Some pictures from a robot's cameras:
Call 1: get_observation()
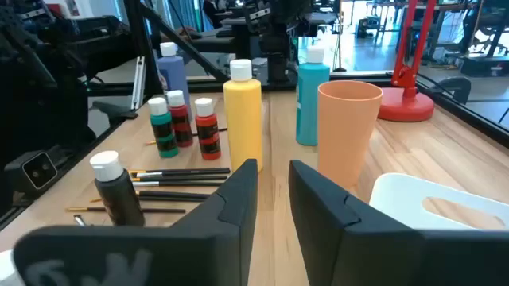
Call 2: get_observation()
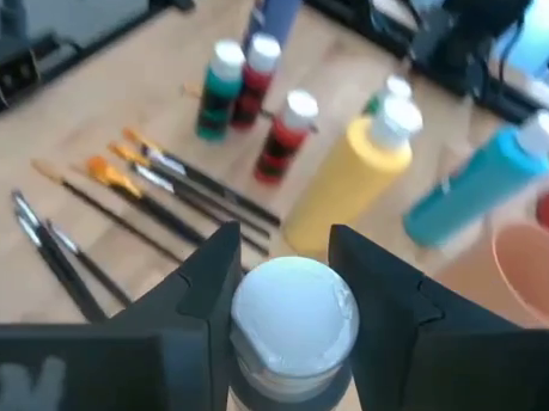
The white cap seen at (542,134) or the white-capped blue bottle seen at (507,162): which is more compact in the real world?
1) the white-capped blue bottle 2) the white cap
2
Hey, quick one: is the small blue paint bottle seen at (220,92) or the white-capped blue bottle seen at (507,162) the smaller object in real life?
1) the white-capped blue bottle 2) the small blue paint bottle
2
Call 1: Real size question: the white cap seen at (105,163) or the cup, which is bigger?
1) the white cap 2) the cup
2
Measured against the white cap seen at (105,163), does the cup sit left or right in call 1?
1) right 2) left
1
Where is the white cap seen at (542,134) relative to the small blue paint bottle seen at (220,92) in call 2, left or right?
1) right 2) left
1
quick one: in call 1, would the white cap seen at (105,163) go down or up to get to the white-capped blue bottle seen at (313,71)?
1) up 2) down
1
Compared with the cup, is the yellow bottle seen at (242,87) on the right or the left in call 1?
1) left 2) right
1
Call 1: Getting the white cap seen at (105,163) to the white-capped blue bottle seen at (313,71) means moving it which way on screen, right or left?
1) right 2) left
1
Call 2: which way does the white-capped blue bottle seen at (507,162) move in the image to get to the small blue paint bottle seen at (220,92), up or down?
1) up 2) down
1
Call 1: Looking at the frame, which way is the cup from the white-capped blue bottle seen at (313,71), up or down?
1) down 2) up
1
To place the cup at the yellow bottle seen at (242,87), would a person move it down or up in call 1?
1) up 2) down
1
